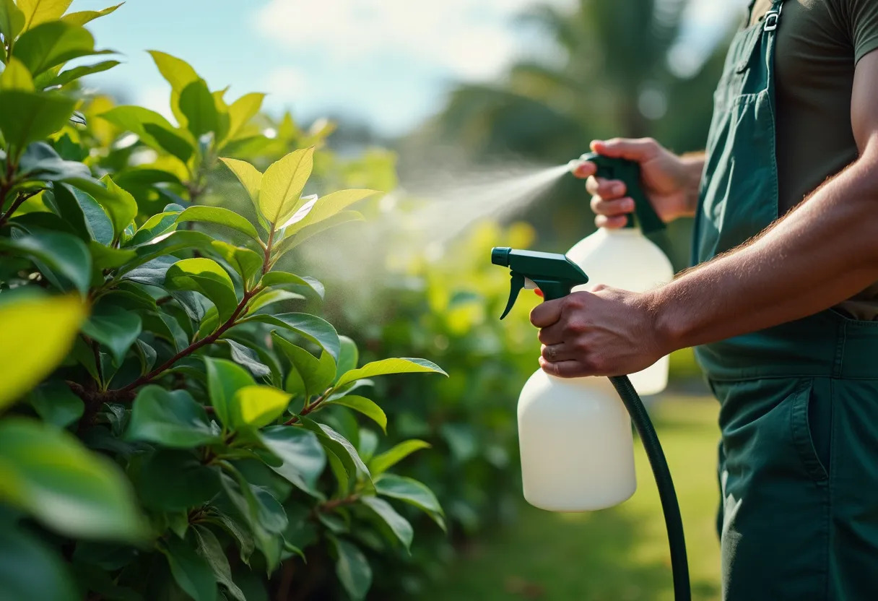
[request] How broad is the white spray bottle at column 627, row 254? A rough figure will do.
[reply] Approx. 10cm
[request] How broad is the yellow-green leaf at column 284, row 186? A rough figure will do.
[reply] Approx. 3cm
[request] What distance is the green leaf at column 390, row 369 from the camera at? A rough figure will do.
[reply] Approx. 92cm
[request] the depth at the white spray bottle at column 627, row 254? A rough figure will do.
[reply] Approx. 124cm
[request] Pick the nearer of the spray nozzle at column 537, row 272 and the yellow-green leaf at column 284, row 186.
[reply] The yellow-green leaf
